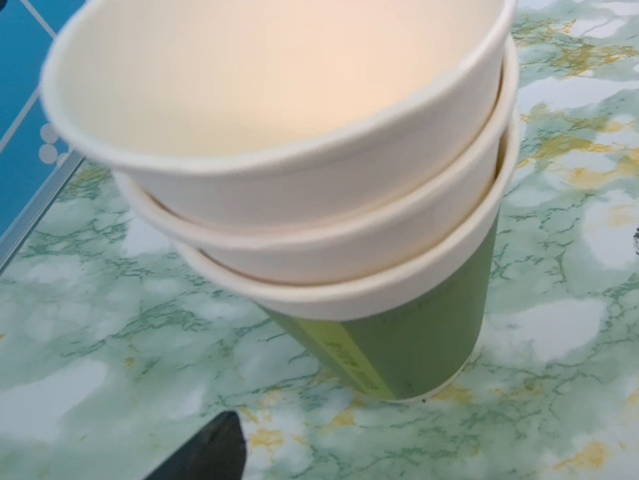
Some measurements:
**Question:** i need the depth for the point at (x=223, y=72)
[A] 19.2 centimetres
[B] 8.5 centimetres
[C] 12.8 centimetres
[D] 28.9 centimetres
**Answer:** C

**Question:** For the point at (x=102, y=59) and the point at (x=253, y=430), whose distance to the camera is larger?
[A] the point at (x=102, y=59)
[B] the point at (x=253, y=430)
**Answer:** B

**Question:** Which of the point at (x=148, y=337) or the point at (x=503, y=401) is the shorter distance from the camera?
[A] the point at (x=148, y=337)
[B] the point at (x=503, y=401)
**Answer:** B

**Question:** Find the depth of the point at (x=362, y=227).
[A] 10.8 centimetres
[B] 7.6 centimetres
**Answer:** B

**Question:** What's the distance from my viewpoint to the point at (x=621, y=118)?
[A] 21.9 centimetres
[B] 36.6 centimetres
**Answer:** A

**Question:** Checking: how far is the point at (x=223, y=72) from the point at (x=148, y=337)?
[A] 8.5 centimetres
[B] 14.6 centimetres
[C] 25.0 centimetres
[D] 4.9 centimetres
**Answer:** B

**Question:** Can you measure the point at (x=621, y=118) to the point at (x=102, y=59)?
[A] 24.5 centimetres
[B] 15.0 centimetres
**Answer:** A

